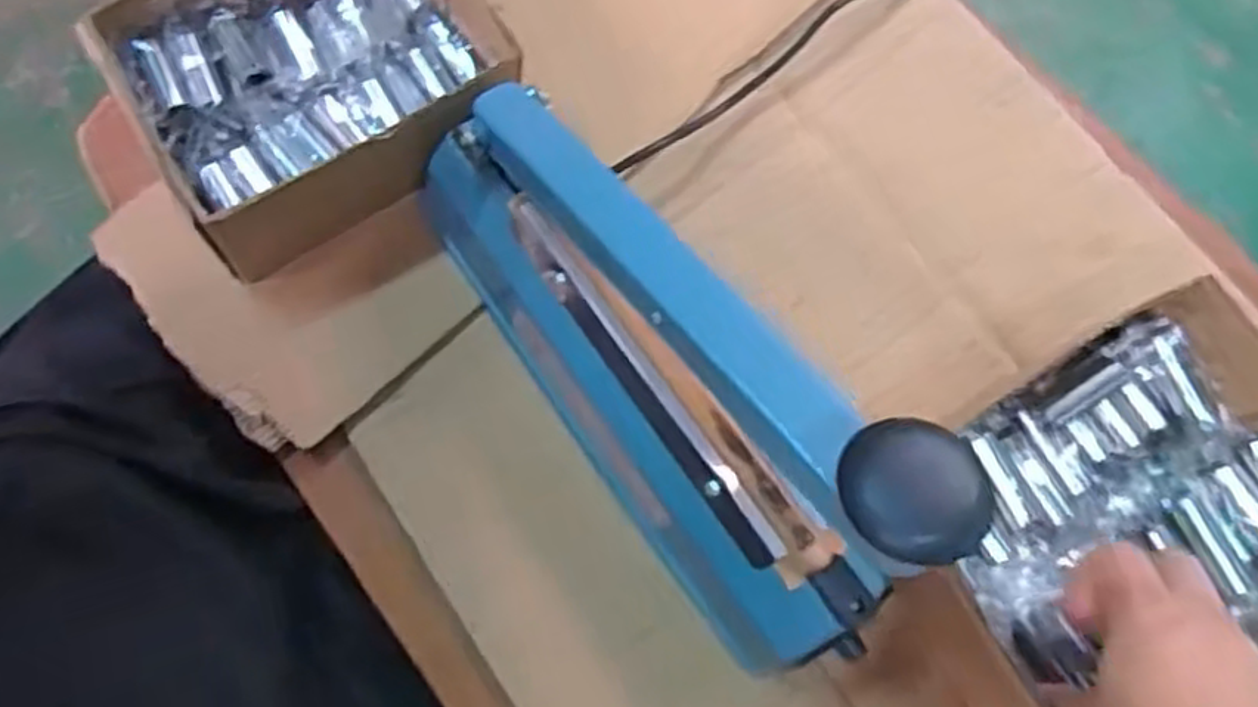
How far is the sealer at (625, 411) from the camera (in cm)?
41.2
